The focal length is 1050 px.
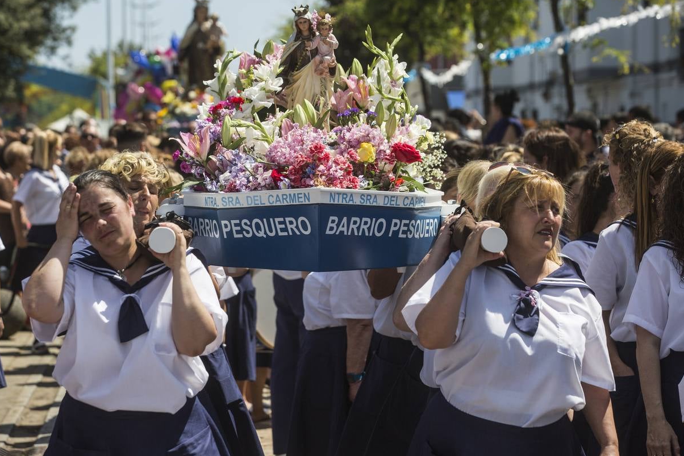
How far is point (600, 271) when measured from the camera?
15.2ft

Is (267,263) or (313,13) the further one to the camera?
(313,13)

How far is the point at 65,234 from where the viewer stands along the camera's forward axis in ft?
11.9

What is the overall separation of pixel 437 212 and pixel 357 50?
35330 mm

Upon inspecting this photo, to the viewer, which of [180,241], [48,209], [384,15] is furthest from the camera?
[384,15]

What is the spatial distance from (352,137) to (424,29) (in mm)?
22164

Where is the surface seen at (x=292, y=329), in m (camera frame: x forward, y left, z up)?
(6.96, 0.32, -0.67)

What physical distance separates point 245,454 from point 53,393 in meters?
5.47

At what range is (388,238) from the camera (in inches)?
151

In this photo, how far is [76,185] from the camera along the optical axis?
3715 mm

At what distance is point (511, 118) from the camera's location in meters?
10.9

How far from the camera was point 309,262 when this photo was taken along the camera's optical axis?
3683mm

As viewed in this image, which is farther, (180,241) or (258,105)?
(258,105)

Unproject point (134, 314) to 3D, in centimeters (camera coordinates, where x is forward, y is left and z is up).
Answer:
(356, 70, -29)

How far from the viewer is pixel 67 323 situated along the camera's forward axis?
11.9 ft

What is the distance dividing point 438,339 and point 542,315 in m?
0.37

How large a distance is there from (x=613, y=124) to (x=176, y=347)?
815cm

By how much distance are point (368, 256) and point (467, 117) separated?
13.9 metres

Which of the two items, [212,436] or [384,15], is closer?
[212,436]

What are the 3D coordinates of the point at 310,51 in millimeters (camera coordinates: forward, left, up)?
(4588, 137, 767)

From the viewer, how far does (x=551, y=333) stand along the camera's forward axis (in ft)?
11.5

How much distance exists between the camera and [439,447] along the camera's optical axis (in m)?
3.63

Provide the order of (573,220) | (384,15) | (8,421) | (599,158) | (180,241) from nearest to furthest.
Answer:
(180,241) → (573,220) → (599,158) → (8,421) → (384,15)
